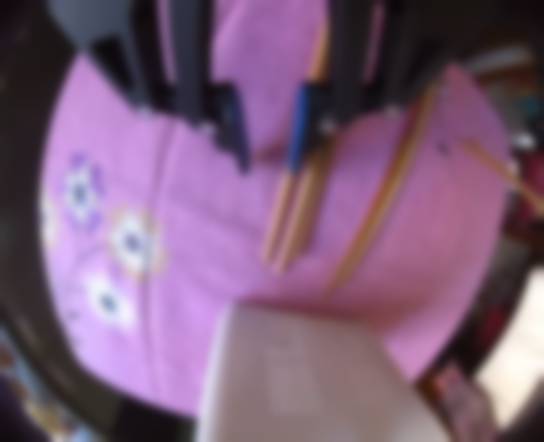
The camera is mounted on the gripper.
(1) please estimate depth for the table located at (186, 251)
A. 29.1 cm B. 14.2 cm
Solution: B. 14.2 cm
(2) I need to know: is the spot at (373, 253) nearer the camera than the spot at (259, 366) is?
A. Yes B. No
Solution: B. No
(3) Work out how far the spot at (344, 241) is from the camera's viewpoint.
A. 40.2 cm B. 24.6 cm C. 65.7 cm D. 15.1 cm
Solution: D. 15.1 cm
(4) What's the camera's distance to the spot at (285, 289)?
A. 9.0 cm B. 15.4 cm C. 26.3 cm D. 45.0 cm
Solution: B. 15.4 cm
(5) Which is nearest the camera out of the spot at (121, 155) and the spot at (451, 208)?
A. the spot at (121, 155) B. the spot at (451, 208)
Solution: A. the spot at (121, 155)
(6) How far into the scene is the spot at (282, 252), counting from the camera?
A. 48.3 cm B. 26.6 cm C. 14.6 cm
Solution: C. 14.6 cm
